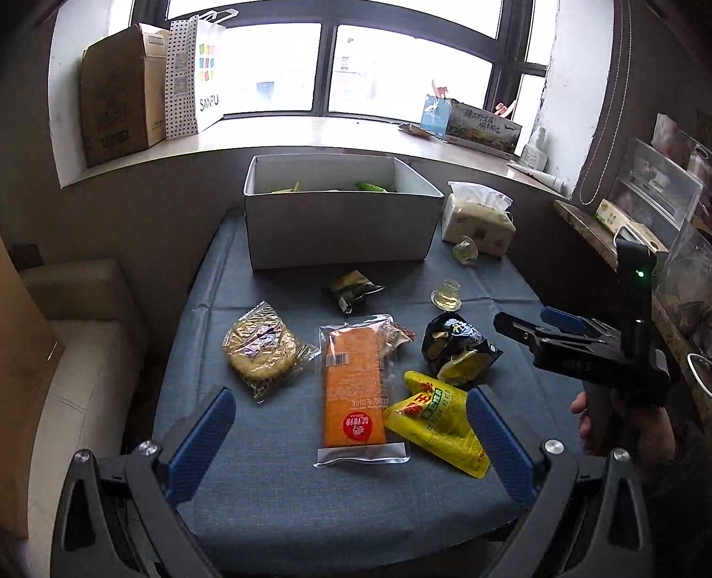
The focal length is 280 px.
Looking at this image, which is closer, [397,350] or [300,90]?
[397,350]

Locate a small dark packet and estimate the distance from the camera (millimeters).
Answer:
(351,287), 354 millimeters

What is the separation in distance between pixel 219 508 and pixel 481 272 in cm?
51.5

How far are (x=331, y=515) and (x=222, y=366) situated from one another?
0.627 ft

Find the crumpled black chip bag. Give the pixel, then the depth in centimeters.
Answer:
[456, 349], 28.6 centimeters

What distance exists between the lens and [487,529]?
0.168 metres

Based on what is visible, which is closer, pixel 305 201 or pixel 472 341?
pixel 472 341

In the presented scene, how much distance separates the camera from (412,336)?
0.321 meters

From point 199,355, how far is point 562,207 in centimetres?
88.2

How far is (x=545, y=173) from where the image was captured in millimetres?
680

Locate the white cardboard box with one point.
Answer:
[342, 233]

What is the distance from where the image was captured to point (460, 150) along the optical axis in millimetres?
745

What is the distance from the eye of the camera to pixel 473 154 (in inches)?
29.15

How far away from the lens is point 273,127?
0.678m

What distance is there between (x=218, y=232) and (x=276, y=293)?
0.217m

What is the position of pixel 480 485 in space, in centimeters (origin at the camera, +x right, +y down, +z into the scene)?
(12.4, 19.0, 20.4)

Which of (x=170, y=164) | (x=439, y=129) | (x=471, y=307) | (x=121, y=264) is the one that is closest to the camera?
(x=471, y=307)

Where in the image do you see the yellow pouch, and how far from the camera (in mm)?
[438, 426], 237 mm

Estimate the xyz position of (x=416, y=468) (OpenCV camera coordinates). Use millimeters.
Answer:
(57, 166, 218)

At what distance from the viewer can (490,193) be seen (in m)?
0.467

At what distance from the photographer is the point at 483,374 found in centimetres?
30.8
